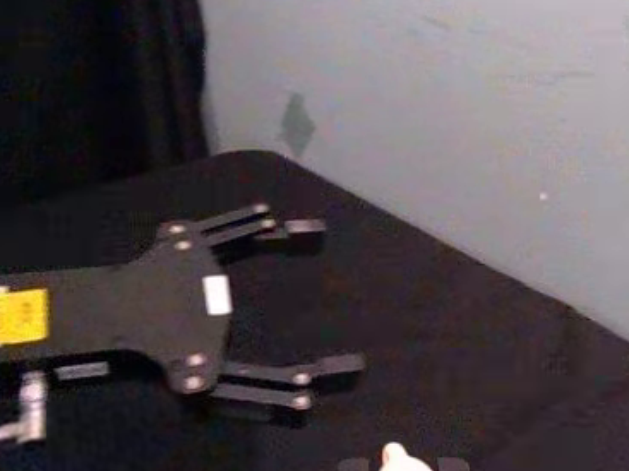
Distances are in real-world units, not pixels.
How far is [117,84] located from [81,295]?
0.65 meters

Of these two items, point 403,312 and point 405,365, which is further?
point 403,312

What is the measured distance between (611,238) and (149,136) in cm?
61.6

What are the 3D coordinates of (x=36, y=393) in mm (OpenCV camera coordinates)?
(-103, 59, 259)

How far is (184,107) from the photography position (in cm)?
89.0

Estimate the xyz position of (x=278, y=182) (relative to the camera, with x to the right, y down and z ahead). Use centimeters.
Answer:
(-3.6, -5.5, 71.6)

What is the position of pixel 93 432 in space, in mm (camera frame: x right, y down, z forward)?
(-129, 116, 402)

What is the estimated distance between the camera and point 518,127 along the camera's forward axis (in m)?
0.48

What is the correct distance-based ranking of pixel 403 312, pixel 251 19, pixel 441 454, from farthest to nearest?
pixel 251 19, pixel 403 312, pixel 441 454

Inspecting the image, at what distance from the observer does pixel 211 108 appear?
2.964 ft

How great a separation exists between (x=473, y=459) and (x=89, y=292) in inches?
8.63

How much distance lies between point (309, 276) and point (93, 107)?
1.538ft

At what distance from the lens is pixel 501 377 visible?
1.367ft

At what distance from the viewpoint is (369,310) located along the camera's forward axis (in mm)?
495

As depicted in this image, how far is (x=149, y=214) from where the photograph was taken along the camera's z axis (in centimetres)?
66.1

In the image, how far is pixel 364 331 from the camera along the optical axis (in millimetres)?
474

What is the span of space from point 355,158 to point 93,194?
273 mm

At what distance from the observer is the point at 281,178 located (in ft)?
2.36

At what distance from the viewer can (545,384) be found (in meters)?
0.41

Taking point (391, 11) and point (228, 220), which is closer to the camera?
point (228, 220)

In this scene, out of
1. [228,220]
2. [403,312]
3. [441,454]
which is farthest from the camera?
[403,312]

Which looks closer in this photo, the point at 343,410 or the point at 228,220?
the point at 228,220

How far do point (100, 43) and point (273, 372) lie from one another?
69.6 centimetres
